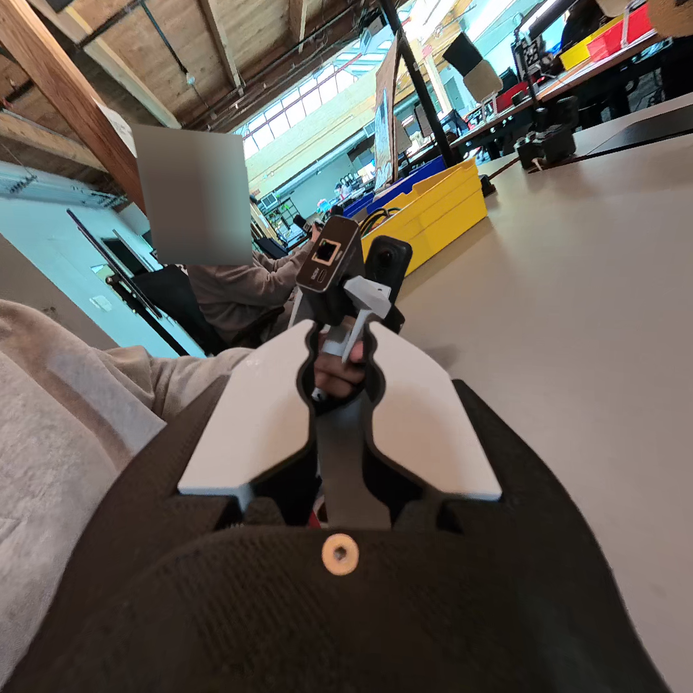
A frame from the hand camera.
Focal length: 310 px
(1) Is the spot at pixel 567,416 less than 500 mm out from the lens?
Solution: Yes
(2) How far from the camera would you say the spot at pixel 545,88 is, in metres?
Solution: Roughly 1.937 m from the viewpoint.
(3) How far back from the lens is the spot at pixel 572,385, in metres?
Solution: The spot at pixel 572,385 sits about 0.203 m away.
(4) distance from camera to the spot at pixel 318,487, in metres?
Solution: Around 0.261 m.
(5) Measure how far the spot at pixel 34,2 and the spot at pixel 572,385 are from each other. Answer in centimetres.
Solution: The distance is about 395.5 cm.
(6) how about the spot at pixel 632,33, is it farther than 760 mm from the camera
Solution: Yes
